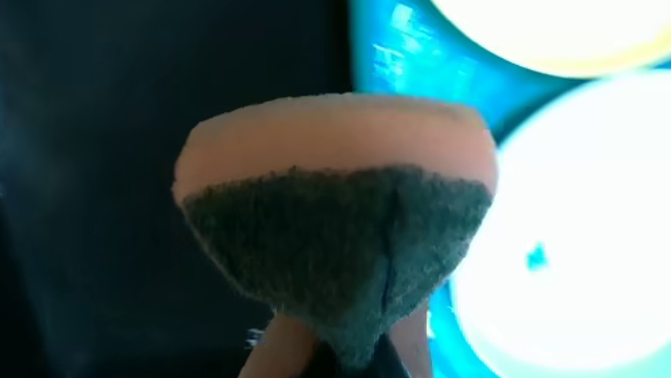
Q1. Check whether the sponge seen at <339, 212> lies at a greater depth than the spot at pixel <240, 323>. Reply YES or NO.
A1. NO

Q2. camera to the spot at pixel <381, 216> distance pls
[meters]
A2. 0.069 meters

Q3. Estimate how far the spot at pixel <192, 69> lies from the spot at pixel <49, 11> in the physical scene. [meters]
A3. 0.064 meters

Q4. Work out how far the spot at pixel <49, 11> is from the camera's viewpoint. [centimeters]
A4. 19.8 centimeters

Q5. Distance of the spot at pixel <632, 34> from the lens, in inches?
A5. 8.0 inches

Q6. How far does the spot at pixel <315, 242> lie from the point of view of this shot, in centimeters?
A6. 7.1 centimeters

